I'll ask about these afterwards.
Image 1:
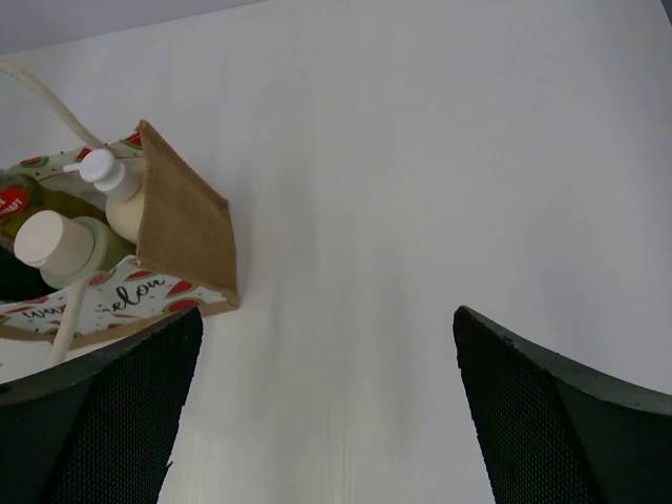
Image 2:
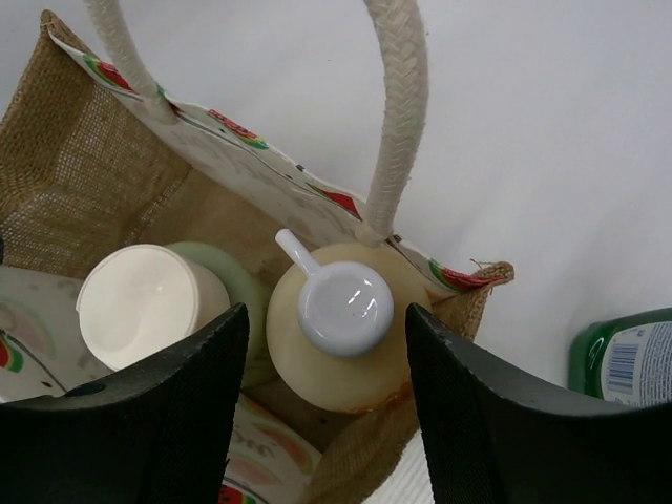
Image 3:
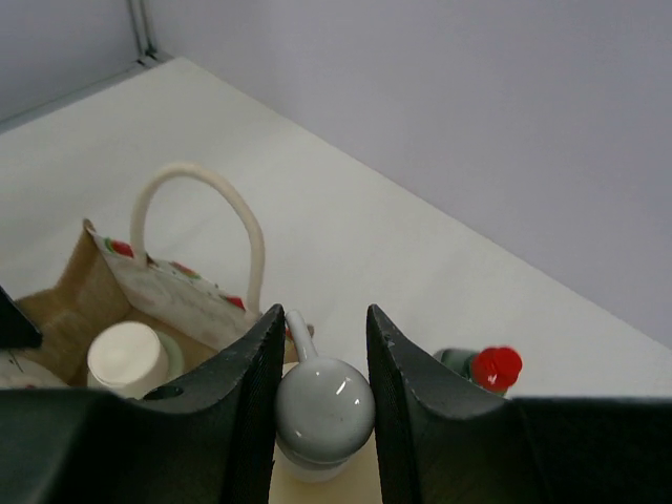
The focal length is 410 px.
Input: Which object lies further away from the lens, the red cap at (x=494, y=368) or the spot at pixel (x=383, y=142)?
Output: The spot at pixel (x=383, y=142).
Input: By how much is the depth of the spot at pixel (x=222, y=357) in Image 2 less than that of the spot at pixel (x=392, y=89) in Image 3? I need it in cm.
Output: 46.0 centimeters.
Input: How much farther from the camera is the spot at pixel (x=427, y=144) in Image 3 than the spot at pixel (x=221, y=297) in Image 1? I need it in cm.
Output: 17.2 centimeters.
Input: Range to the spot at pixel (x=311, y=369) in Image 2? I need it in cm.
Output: 16.4 centimeters.
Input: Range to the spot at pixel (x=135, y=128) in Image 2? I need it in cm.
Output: 23.1 centimeters.
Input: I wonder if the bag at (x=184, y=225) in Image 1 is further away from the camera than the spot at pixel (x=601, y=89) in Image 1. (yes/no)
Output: No.
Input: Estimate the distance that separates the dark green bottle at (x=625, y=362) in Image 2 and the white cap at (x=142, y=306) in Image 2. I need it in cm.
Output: 25.0 centimeters.
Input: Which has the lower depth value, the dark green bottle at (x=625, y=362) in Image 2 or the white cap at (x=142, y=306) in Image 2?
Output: The white cap.
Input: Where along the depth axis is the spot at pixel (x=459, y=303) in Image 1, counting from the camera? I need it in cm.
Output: 39.1 centimeters.
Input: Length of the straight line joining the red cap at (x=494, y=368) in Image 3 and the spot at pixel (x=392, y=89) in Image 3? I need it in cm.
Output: 42.3 centimeters.
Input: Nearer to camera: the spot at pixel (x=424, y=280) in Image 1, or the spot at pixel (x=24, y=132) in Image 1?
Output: The spot at pixel (x=424, y=280) in Image 1.
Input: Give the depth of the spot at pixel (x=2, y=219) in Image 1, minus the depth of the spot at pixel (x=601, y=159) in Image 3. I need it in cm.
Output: -12.3 centimeters.
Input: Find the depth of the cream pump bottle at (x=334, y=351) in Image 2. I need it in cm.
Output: 13.0 centimeters.
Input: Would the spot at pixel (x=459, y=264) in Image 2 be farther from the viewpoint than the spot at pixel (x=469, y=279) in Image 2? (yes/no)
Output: Yes.
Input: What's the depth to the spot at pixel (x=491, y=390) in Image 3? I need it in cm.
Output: 28.7 centimeters.
